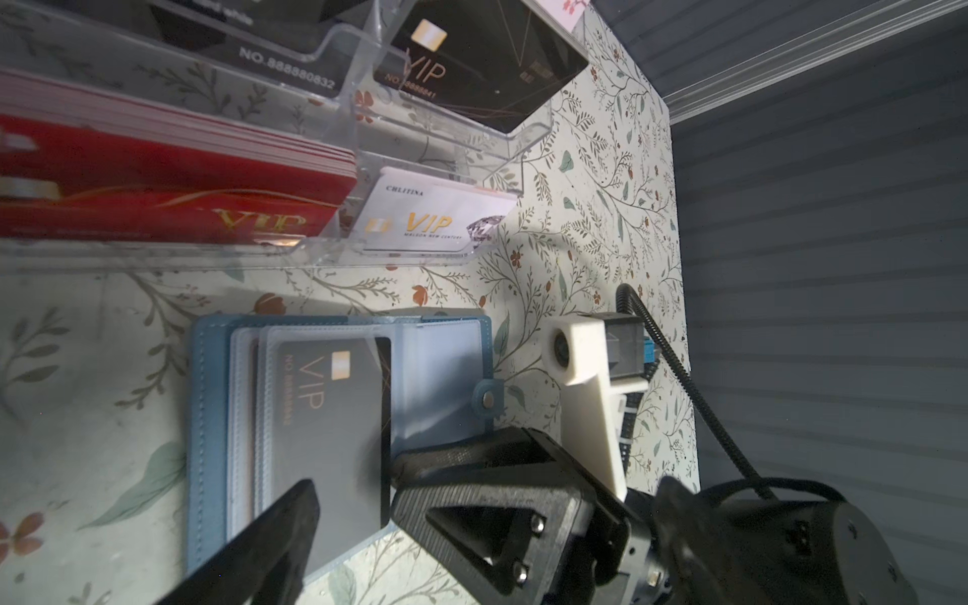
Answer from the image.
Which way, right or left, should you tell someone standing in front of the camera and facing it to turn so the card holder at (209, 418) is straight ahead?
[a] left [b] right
[b] right
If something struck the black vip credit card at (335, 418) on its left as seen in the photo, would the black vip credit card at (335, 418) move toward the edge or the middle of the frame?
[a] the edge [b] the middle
[b] the middle
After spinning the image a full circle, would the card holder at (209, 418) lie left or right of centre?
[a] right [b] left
[b] left
